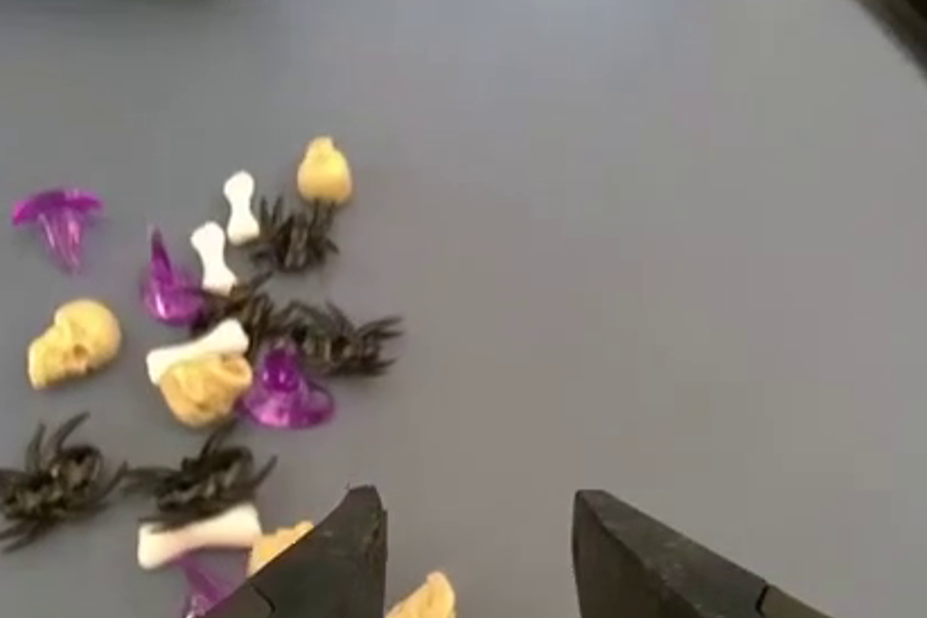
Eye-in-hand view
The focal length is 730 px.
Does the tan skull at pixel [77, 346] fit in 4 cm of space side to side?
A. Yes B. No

A

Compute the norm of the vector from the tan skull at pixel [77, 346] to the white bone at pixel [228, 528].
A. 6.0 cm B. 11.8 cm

A

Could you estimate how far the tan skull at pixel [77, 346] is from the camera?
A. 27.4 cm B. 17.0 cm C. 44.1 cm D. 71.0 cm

B

